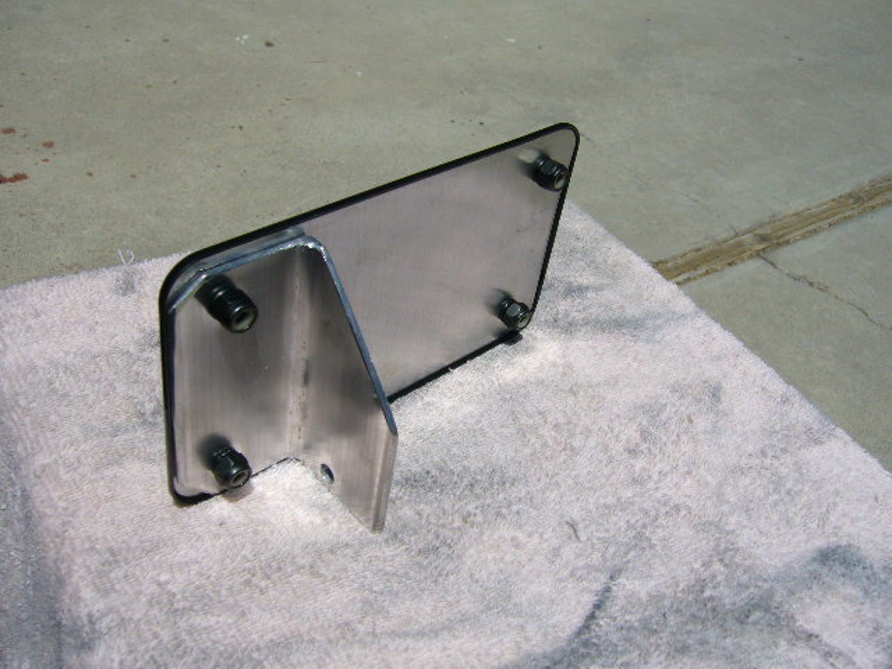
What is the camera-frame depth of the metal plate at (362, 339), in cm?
32.0
